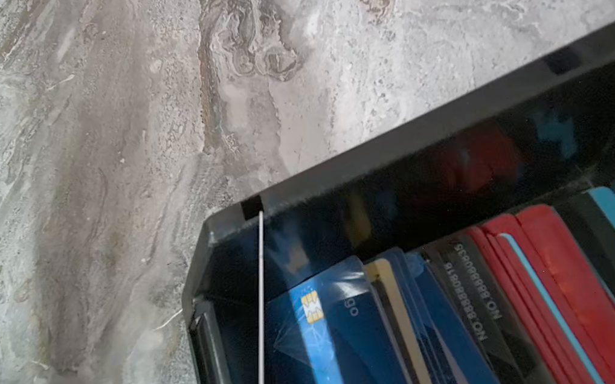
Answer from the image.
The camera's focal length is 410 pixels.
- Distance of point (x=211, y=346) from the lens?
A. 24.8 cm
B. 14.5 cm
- B
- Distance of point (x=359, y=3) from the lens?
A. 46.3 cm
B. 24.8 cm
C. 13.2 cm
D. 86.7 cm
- B
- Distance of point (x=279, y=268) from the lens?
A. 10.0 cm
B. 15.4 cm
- B
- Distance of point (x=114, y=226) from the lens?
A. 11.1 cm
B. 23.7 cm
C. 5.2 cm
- B
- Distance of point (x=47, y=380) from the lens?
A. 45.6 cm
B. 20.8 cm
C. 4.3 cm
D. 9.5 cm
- B
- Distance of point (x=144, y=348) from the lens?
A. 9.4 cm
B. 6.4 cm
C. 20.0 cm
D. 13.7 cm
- C
